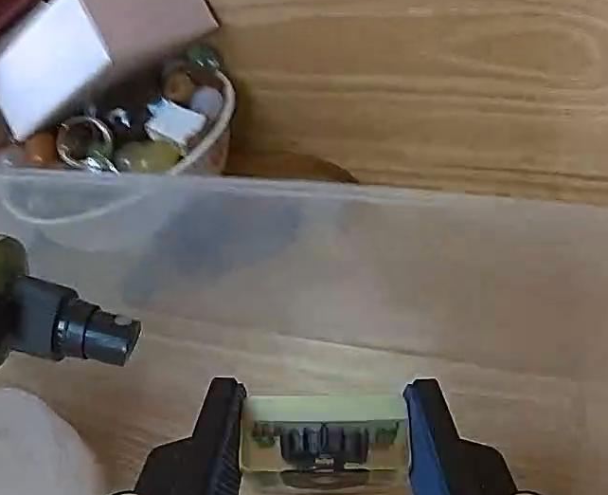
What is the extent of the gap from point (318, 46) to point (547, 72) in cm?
9.7

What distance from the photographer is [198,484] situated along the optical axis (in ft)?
0.267

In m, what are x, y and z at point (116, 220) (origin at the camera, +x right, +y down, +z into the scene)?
(-0.065, -0.009, 0.195)

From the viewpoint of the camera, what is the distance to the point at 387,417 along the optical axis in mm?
110

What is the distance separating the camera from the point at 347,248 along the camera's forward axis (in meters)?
0.167

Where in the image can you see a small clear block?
(325, 441)

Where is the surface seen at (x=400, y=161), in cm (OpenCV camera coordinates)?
(4.5, -4.0, 26.8)

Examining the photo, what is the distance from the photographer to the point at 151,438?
0.194m

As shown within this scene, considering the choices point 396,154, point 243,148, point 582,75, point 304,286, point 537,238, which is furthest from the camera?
point 243,148

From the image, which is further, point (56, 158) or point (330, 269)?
point (56, 158)

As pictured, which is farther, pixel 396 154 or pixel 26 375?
pixel 396 154

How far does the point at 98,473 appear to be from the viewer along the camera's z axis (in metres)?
0.175

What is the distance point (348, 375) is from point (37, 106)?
6.20 inches

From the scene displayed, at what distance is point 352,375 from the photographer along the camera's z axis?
0.198 metres

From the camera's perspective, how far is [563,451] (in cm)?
16.2

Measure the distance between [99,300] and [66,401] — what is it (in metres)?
0.049

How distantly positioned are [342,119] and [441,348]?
4.78 inches

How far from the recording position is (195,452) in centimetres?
9.0
